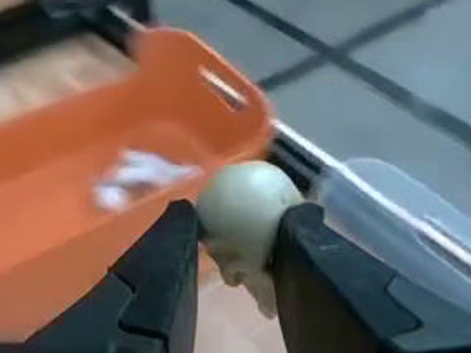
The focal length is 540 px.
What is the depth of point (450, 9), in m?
2.194
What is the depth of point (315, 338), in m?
0.081
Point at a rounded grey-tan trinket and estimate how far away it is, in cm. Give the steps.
Pixel: (248, 213)
Endpoints: (229, 284), (261, 160)
Size in the image = sqrt((261 - 229)**2 + (284 - 160)**2) = 128 px
True size ~ 2.6 cm
Distance from the camera = focal length * true size / size in the image = 540 * 2.6 / 128 = 11.0 cm
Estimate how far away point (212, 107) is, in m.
0.374
